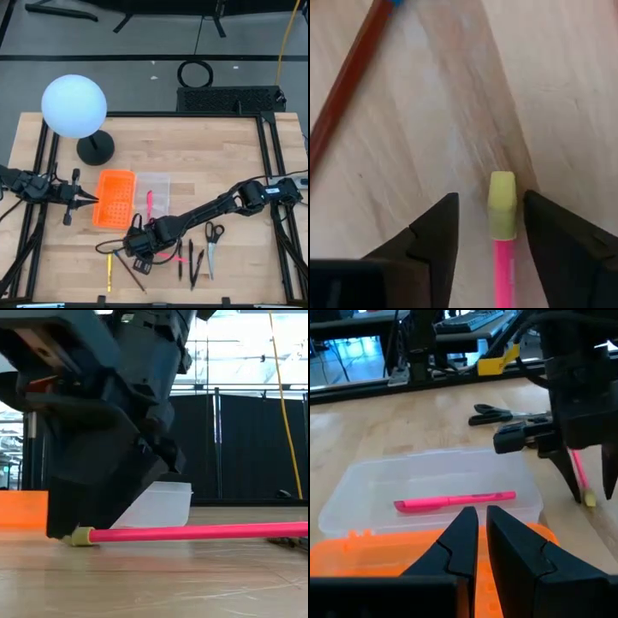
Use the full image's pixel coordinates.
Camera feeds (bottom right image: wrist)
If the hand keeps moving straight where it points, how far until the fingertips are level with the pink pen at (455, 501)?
18.4 cm or so.
